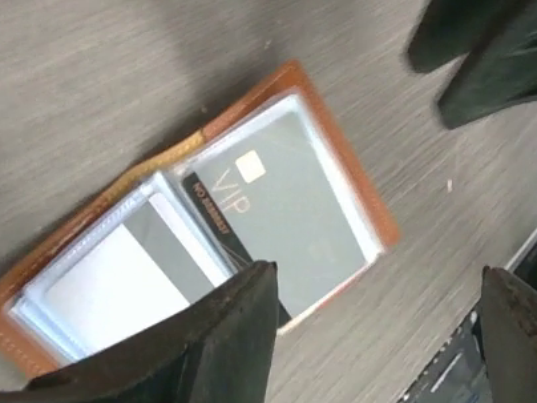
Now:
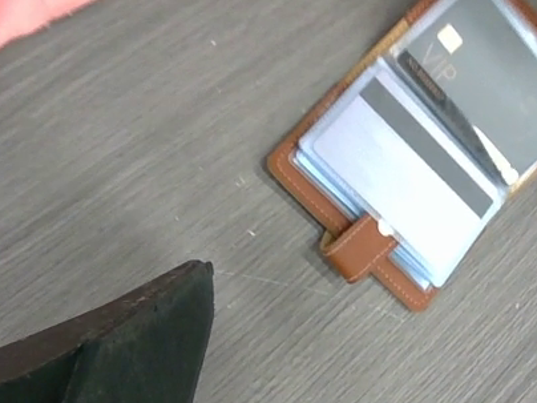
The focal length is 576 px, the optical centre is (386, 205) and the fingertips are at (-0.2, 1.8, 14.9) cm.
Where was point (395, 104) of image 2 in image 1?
[167, 235]
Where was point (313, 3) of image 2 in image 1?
[78, 81]
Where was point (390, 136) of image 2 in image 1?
[153, 274]
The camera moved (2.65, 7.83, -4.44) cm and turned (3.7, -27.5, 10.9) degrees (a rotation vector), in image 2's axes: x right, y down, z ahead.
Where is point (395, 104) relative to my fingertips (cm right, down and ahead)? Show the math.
In image 1: (167, 235)
Lens distortion: small
With the camera's turn undone = (167, 235) rotated by (-3.7, 27.5, -10.9) degrees = (464, 283)
Disparity in y = 283 - 104 = 179 px
Pixels from centre = 283 - 205 = 78 px
Depth = (focal length * move down - pixels from centre * move ahead) / disparity = (576 * 7.83 - 78 * (-4.44)) / 179 = (4510.08 - (-346.32)) / 179 = 4856.4 / 179 = 27.1 cm
Right of the camera = (x - centre x) * depth / focal length = (395 - 386) * 27.1 / 576 = 0.4 cm
Down from the camera = (y - centre y) * depth / focal length = (104 - 205) * 27.1 / 576 = -4.8 cm
From the fingertips = (right, down, depth) - fingertips = (0.4, -4.8, 27.1) - (-0.2, 1.8, 14.9) = (0.6, -6.6, 12.2) cm
Between the fingers? no
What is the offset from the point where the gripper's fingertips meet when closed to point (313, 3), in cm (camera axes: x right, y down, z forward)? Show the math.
In image 1: (78, 81)
Lens distortion: small
With the camera's turn undone = (78, 81) rotated by (-3.7, 27.5, -10.9) degrees = (368, 161)
Disparity in y = 161 - 3 = 158 px
Pixels from centre = 161 - 205 = -44 px
Depth = (focal length * move down - pixels from centre * move ahead) / disparity = (576 * 7.83 - (-44) * (-4.44)) / 158 = (4510.08 - 195.36) / 158 = 4314.72 / 158 = 27.3 cm
Right of the camera = (x - centre x) * depth / focal length = (313 - 386) * 27.3 / 576 = -3.5 cm
Down from the camera = (y - centre y) * depth / focal length = (3 - 205) * 27.3 / 576 = -9.6 cm
From the fingertips = (right, down, depth) - fingertips = (-3.5, -9.6, 27.3) - (-0.2, 1.8, 14.9) = (-3.3, -11.4, 12.4) cm
Between the fingers? no
